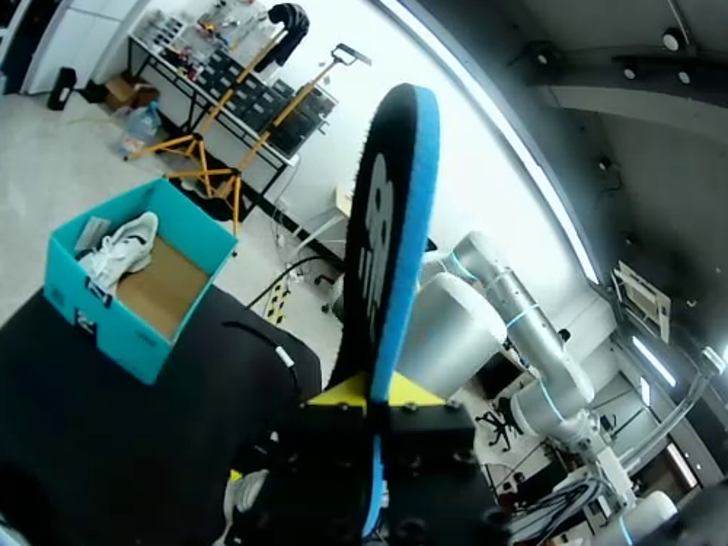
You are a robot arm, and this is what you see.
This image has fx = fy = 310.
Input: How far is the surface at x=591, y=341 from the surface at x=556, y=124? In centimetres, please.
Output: About 416.7 centimetres apart.
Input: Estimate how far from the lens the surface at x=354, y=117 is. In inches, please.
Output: About 114.8 inches from the camera.
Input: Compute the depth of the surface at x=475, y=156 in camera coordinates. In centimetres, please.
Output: Somewhere near 329.2 centimetres.
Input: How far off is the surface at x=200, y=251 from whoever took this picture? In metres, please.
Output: 0.738 metres.
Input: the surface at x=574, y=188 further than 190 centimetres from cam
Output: Yes
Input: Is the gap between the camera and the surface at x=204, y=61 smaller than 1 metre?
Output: No
